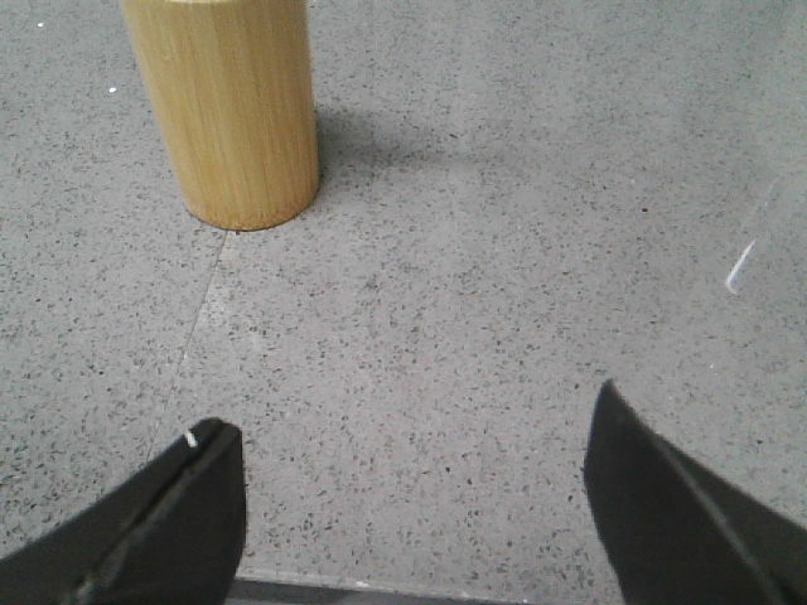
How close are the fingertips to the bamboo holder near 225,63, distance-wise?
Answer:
Something like 212 millimeters.
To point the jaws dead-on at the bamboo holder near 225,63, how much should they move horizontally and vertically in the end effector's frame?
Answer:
It's 79 millimeters to the left and 67 millimeters up.
